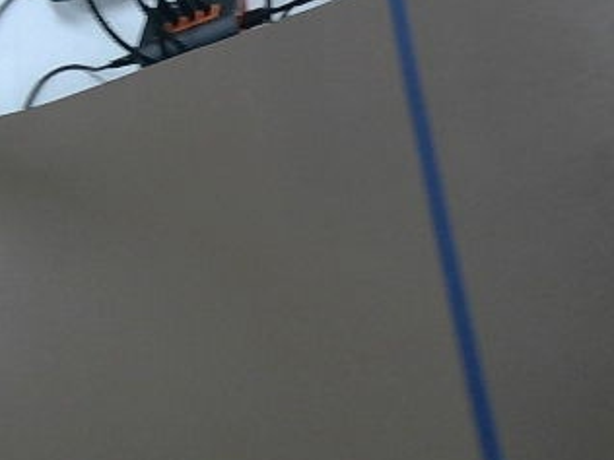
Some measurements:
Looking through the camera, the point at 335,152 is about 21.6 inches away.
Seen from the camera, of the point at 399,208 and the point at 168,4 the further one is the point at 168,4.
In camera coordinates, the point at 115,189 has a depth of 25.0 inches.
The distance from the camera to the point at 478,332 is 19.0 inches.
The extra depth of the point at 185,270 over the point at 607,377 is 5.6 inches.
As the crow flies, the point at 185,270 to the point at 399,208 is 6.1 inches.
